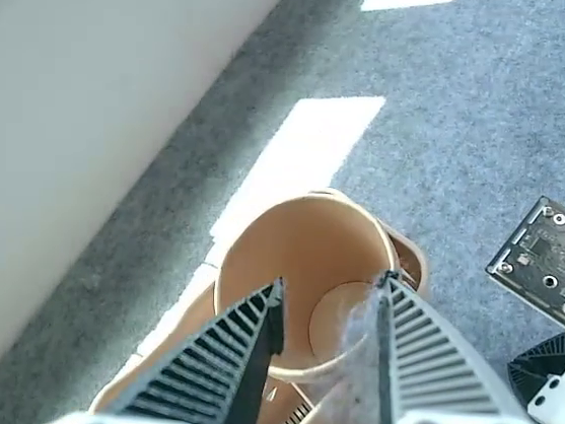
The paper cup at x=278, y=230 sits 20.8 centimetres from the camera.
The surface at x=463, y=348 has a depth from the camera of 9.6 centimetres.
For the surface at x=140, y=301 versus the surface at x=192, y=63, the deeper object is the surface at x=192, y=63.
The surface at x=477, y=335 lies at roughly 30.5 centimetres from the camera.
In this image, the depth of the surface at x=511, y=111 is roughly 38.9 centimetres.
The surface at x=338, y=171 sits 42.2 centimetres from the camera.
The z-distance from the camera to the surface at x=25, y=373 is 43.4 centimetres.
